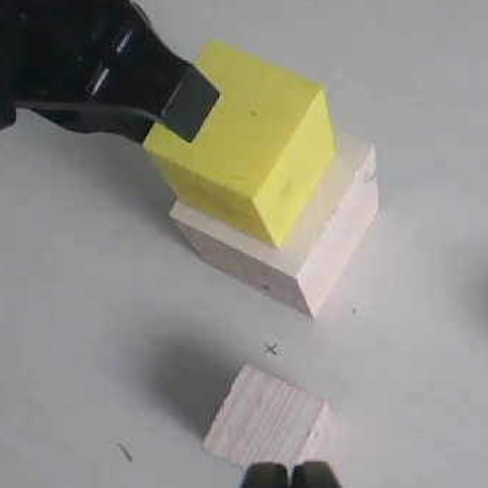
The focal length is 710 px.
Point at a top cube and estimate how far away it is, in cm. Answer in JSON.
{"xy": [256, 163], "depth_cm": 30.3}
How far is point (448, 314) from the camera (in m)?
0.418
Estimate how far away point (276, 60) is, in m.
0.482
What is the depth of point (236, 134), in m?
0.308
